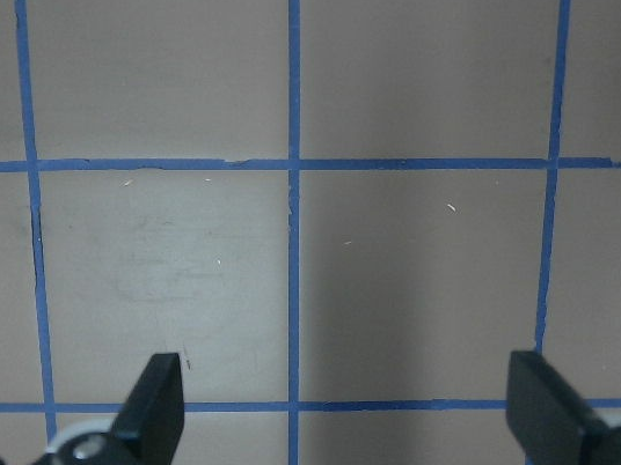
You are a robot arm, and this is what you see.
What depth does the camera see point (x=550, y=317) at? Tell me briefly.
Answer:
53.3 cm.
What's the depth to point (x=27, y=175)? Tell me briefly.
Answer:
Looks like 49.8 cm.
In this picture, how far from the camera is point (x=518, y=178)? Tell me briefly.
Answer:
Estimated at 51.0 cm.
